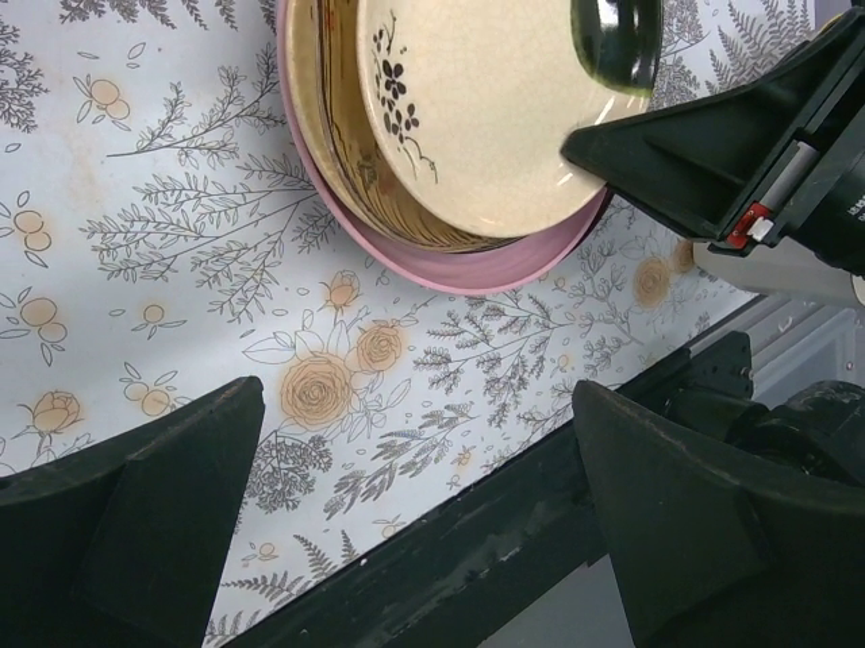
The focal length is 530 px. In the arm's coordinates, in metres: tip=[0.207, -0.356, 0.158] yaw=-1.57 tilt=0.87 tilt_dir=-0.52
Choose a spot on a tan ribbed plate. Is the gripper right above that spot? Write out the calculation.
Tan ribbed plate: at (338, 164)
Where the gripper would land: (279, 327)
Offset right in the picture ≈ 0.006 m
Offset up in the picture ≈ 0.072 m
Picture right, in the arm's axes = (cos(yaw), sin(yaw)) = (cos(-1.57), sin(-1.57)) = (0.001, -1.000)
Picture up, in the arm's axes = (-sin(yaw), cos(yaw)) = (1.000, 0.001)
Move = offset right × picture right + offset up × picture up = 0.006 × (0.001, -1.000) + 0.072 × (1.000, 0.001) = (0.072, -0.006) m
Target = tip + move = (0.207, -0.356) + (0.072, -0.006) = (0.279, -0.362) m
Distance to move = √(0.072² + (-0.006)²) = 0.072 m
Lined up (within 0.02 m)? 0.072 ≥ 0.02, so no
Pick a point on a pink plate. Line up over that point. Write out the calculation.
Pink plate: at (461, 270)
Where the gripper would land: (279, 327)
Offset right in the picture ≈ 0.083 m
Offset up in the picture ≈ 0.029 m
Picture right, in the arm's axes = (cos(yaw), sin(yaw)) = (cos(-1.57), sin(-1.57)) = (0.001, -1.000)
Picture up, in the arm's axes = (-sin(yaw), cos(yaw)) = (1.000, 0.001)
Move = offset right × picture right + offset up × picture up = 0.083 × (0.001, -1.000) + 0.029 × (1.000, 0.001) = (0.029, -0.083) m
Target = tip + move = (0.207, -0.356) + (0.029, -0.083) = (0.236, -0.439) m
Distance to move = √(0.029² + (-0.083)²) = 0.088 m
Lined up to begin with (within 0.02 m)? 0.088 ≥ 0.02, so no
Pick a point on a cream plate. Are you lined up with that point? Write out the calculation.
Cream plate: at (473, 122)
Where the gripper would land: (279, 327)
Offset right in the picture ≈ 0.068 m
Offset up in the picture ≈ 0.094 m
Picture right, in the arm's axes = (cos(yaw), sin(yaw)) = (cos(-1.57), sin(-1.57)) = (0.001, -1.000)
Picture up, in the arm's axes = (-sin(yaw), cos(yaw)) = (1.000, 0.001)
Move = offset right × picture right + offset up × picture up = 0.068 × (0.001, -1.000) + 0.094 × (1.000, 0.001) = (0.094, -0.068) m
Target = tip + move = (0.207, -0.356) + (0.094, -0.068) = (0.301, -0.424) m
Distance to move = √(0.094² + (-0.068)²) = 0.116 m
Lined up (within 0.02 m)? 0.116 ≥ 0.02, so no
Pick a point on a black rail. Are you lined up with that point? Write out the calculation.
Black rail: at (542, 539)
Where the gripper would land: (279, 327)
Offset right in the picture ≈ 0.187 m
Offset up in the picture ≈ -0.170 m
Picture right, in the arm's axes = (cos(yaw), sin(yaw)) = (cos(-1.57), sin(-1.57)) = (0.001, -1.000)
Picture up, in the arm's axes = (-sin(yaw), cos(yaw)) = (1.000, 0.001)
Move = offset right × picture right + offset up × picture up = 0.187 × (0.001, -1.000) + (-0.170) × (1.000, 0.001) = (-0.170, -0.187) m
Target = tip + move = (0.207, -0.356) + (-0.170, -0.187) = (0.037, -0.543) m
Distance to move = √((-0.170)² + (-0.187)²) = 0.253 m
Lined up (within 0.02 m)? 0.253 ≥ 0.02, so no
